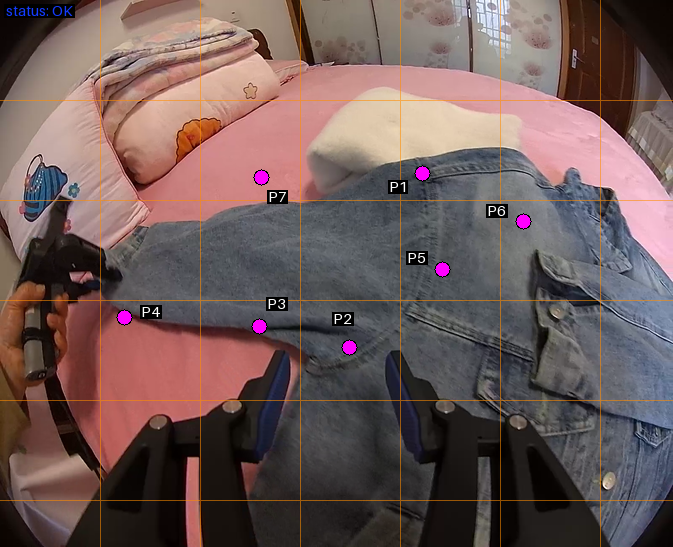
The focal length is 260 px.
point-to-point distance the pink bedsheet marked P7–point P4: 29.0 centimeters.
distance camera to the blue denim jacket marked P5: 19.7 centimeters.
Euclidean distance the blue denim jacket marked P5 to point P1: 10.0 centimeters.
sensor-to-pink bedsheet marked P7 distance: 36.6 centimeters.
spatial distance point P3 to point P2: 7.3 centimeters.
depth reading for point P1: 22.3 centimeters.
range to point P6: 19.7 centimeters.
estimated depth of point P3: 19.7 centimeters.
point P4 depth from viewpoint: 25.4 centimeters.
